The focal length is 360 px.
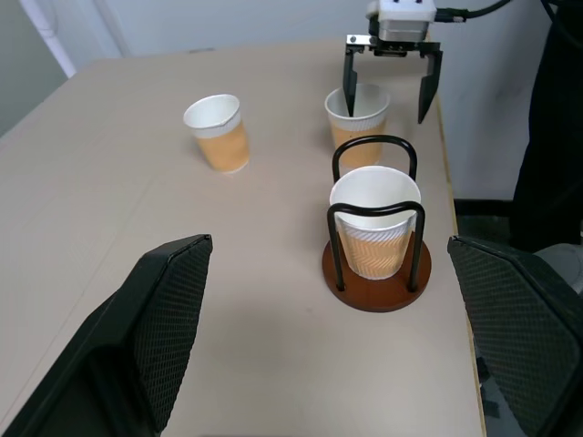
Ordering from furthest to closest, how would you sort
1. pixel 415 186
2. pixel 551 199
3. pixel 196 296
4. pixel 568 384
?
pixel 551 199 → pixel 415 186 → pixel 196 296 → pixel 568 384

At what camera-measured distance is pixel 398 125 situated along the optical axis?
1.566 feet

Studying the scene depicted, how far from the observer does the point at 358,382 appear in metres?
0.28

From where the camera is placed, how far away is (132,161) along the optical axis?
0.54m

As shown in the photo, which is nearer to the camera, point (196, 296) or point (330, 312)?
point (196, 296)

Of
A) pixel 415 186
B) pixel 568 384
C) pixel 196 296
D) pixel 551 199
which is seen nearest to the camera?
pixel 568 384

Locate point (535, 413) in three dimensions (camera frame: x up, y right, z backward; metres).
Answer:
(-0.037, 0.046, -0.068)

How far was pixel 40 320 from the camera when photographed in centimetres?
37.7

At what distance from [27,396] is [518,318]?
40.9 cm

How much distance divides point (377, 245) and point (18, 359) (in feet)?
1.20

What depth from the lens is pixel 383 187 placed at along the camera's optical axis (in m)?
0.29

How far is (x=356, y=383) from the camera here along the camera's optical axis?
282mm

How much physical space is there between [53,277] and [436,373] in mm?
419

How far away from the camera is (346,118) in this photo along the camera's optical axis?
384mm

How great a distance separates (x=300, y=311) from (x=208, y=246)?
24.3cm

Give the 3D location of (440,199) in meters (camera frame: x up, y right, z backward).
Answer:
(0.021, 0.159, -0.387)

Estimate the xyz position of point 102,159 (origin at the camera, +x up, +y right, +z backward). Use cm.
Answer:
(9.4, -29.9, -56.0)

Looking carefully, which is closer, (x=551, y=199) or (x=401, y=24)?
(x=401, y=24)

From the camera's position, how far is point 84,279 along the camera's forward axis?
40.4 cm

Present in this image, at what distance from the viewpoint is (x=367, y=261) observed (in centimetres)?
29.8

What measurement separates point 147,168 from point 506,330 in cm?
52.2

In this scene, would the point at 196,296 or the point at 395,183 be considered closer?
the point at 196,296

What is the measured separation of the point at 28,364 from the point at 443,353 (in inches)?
15.14
